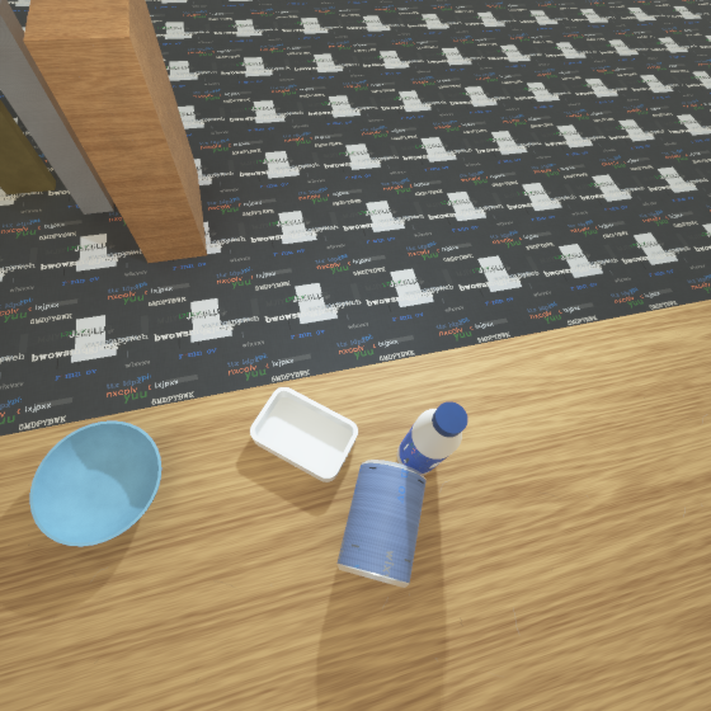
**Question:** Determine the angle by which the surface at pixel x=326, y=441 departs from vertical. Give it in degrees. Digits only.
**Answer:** 90

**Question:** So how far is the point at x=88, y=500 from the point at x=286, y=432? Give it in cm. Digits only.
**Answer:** 22

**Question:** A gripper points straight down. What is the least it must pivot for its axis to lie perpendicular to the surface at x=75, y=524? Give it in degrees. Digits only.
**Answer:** 43

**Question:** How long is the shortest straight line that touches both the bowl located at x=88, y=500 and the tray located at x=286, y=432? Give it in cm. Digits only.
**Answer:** 10

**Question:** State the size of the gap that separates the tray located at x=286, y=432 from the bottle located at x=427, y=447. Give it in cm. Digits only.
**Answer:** 5

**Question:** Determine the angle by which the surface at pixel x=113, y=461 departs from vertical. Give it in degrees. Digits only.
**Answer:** 89

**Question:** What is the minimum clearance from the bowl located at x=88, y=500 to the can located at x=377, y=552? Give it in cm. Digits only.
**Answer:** 20

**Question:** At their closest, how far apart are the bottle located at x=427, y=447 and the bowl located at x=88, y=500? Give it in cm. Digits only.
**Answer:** 26

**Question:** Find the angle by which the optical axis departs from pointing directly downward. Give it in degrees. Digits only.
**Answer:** 27

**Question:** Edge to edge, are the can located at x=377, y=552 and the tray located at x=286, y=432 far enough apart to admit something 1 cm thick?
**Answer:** Yep.

